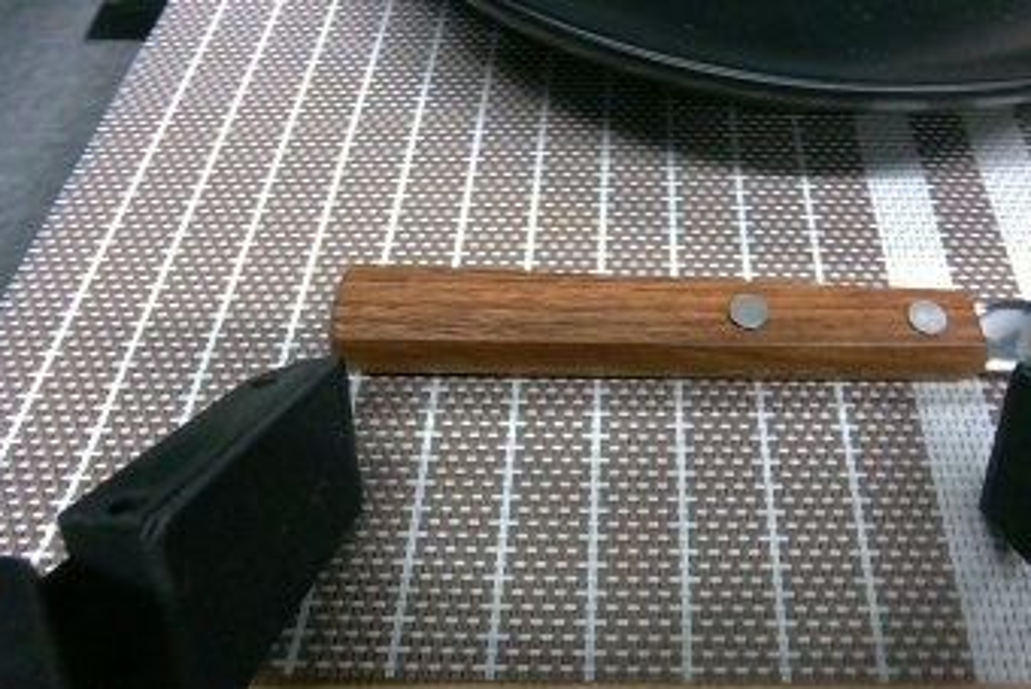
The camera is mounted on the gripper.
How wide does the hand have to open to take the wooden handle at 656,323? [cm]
about 1.5 cm
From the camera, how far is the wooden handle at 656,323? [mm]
about 98 mm
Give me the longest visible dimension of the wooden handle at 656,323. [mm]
about 97 mm
